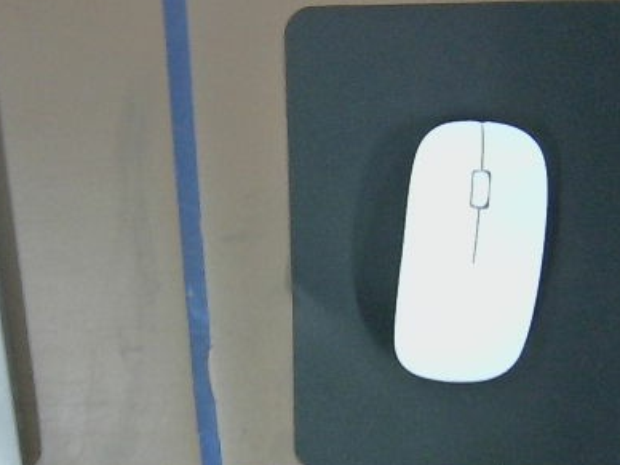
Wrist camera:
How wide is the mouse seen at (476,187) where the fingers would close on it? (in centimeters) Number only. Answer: 5.7
